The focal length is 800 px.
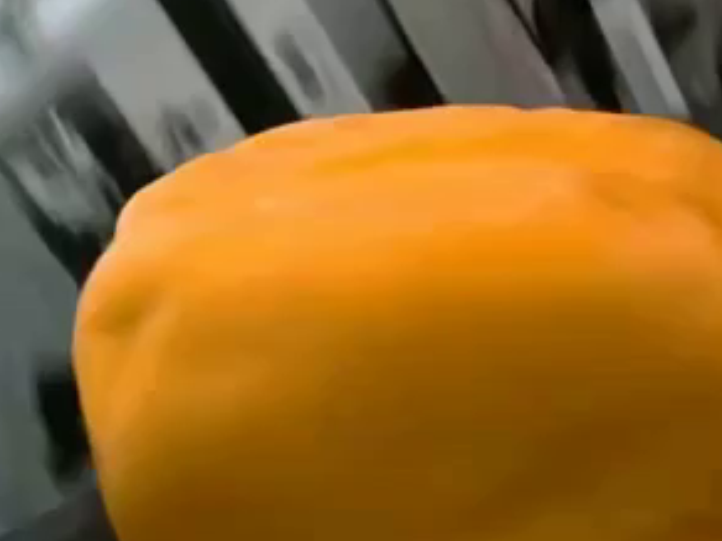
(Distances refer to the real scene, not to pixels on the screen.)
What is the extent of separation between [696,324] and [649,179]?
0.061ft

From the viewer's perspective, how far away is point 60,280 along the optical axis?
2397mm

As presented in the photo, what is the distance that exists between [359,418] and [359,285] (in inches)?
0.42

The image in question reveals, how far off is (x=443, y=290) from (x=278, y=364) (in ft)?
0.048

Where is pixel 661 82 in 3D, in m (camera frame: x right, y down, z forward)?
(1.158, -0.725, 2.968)

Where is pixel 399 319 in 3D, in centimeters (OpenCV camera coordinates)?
(0.3, 0.4, 6.4)

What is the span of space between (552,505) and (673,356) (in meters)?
0.016

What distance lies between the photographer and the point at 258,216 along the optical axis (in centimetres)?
7.4

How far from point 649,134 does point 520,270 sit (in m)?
0.030

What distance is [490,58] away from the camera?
4417 millimetres

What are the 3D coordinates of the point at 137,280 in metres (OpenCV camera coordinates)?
(-0.020, 0.001, 0.075)

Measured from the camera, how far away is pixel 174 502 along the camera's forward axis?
0.066m

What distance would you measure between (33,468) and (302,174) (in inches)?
91.79

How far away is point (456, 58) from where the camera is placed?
14.501ft

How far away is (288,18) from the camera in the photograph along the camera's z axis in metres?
4.817

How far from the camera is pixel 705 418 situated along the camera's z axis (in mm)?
64

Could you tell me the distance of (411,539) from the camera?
0.065 meters

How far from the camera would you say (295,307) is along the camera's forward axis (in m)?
0.066
